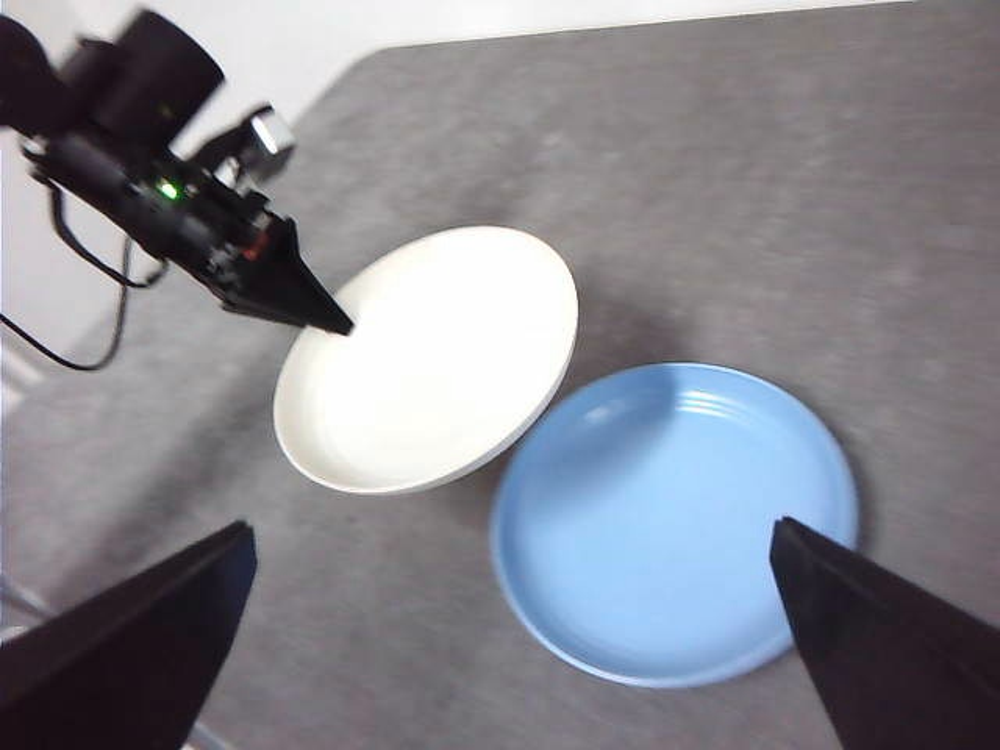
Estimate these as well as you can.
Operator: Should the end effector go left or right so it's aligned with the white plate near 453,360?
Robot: Confirmed: left.
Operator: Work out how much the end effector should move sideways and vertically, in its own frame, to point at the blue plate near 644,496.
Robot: The sideways and vertical offset from the gripper's axis to the blue plate near 644,496 is 79 mm right and 152 mm down.
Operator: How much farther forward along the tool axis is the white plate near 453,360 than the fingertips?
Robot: Around 316 mm forward.
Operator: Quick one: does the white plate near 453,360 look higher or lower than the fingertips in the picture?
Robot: The white plate near 453,360 is higher in the picture.
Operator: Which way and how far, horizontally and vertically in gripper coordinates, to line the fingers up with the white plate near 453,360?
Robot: Move the gripper 38 mm left and 82 mm down.
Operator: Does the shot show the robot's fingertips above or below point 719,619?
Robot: The robot's fingertips appear above point 719,619 in the shot.
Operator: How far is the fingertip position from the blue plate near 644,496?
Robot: The gap is 316 mm.
